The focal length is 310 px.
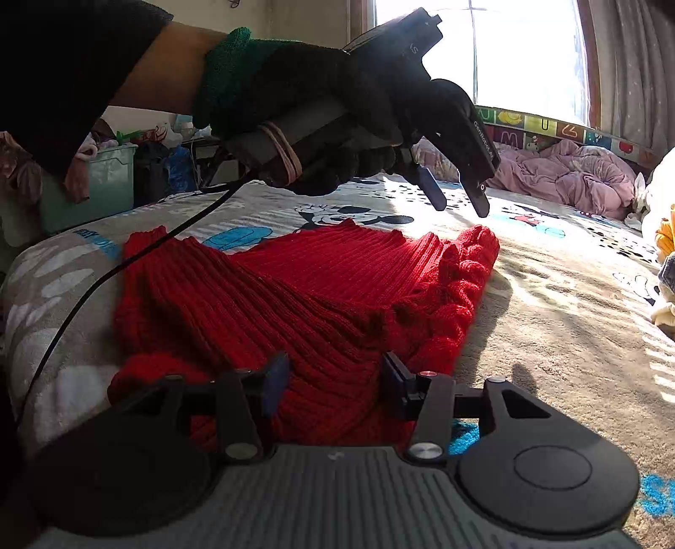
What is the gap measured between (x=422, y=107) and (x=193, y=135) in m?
1.601

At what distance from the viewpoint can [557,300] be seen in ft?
0.900

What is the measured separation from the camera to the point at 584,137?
109.9 centimetres

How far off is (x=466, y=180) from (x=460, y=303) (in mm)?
107

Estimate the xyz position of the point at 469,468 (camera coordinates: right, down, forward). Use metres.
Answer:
(0.026, 0.035, 0.048)

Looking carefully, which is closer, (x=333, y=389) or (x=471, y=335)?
(x=333, y=389)

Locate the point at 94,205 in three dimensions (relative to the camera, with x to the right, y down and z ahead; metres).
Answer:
(-0.984, -0.329, 0.991)

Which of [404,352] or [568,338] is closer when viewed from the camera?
[404,352]

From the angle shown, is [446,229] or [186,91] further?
[446,229]

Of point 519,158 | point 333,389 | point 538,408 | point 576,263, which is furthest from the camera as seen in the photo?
point 519,158

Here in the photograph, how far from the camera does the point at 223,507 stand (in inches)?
1.58

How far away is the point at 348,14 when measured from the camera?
1570 mm

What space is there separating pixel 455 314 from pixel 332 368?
0.094m

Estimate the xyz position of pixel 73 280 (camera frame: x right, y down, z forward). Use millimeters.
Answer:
(-327, -5, 295)

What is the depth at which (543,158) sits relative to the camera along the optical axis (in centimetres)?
118.5

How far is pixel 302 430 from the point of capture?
12.2 cm

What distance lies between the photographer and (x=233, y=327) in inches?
7.77

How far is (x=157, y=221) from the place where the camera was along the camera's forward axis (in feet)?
1.787

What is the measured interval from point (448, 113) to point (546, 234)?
474mm

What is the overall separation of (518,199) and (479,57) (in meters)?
1.086

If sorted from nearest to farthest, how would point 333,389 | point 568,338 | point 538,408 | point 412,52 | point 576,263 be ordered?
point 538,408
point 333,389
point 412,52
point 568,338
point 576,263

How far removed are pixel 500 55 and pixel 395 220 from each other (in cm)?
165.9

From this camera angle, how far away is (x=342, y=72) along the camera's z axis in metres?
0.159
